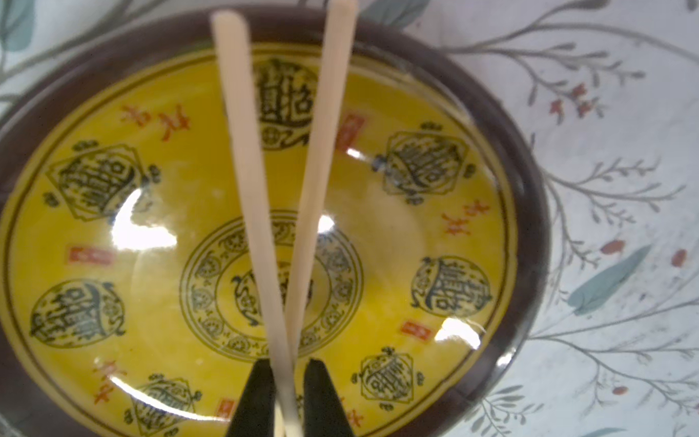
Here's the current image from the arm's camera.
Estimate the distance from the camera to the point at 290,345.
[A] 11 centimetres
[B] 3 centimetres
[C] 7 centimetres
[D] 4 centimetres
[A]
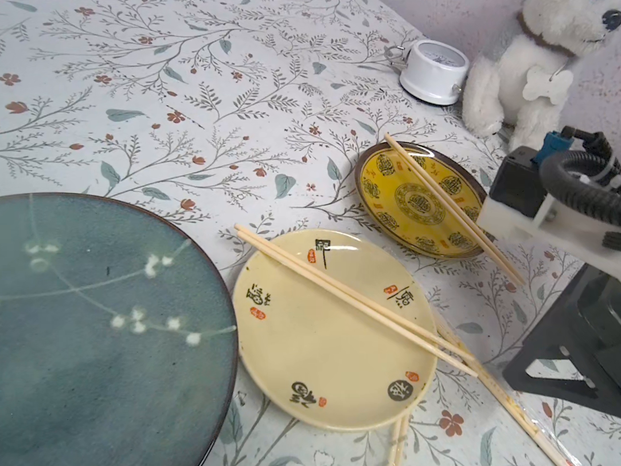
Estimate the distance from the camera to the point at 324,182.
[A] 11 centimetres
[B] 21 centimetres
[C] 38 centimetres
[D] 69 centimetres
[C]
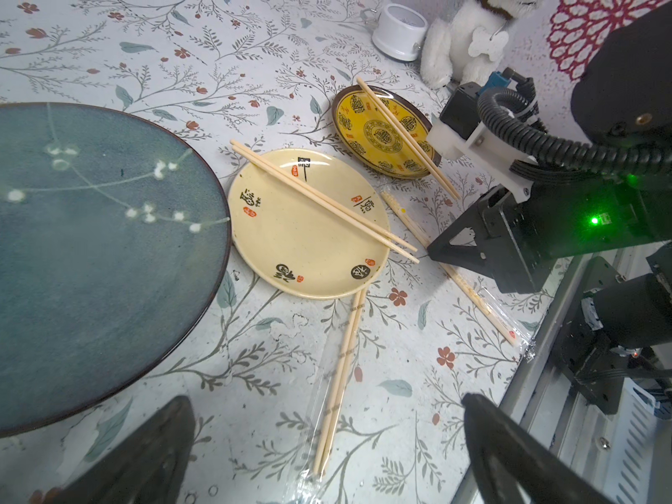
Estimate the distance from the camera to the point at 253,128.
[A] 45 centimetres
[B] 30 centimetres
[C] 67 centimetres
[D] 20 centimetres
[B]
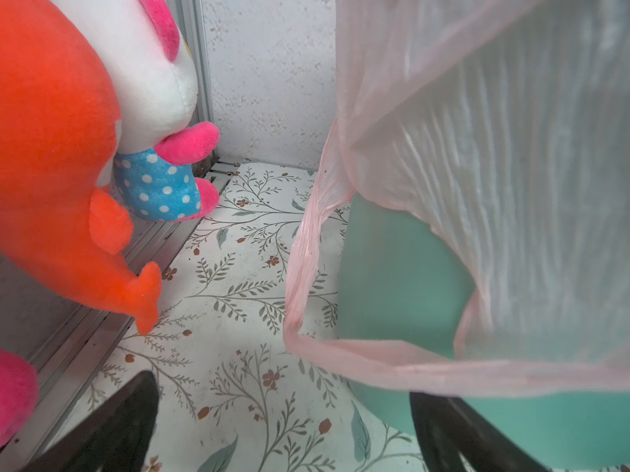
Estimate the distance from the camera to the point at 182,395.
[A] 9 centimetres
[B] 19 centimetres
[C] 4 centimetres
[B]
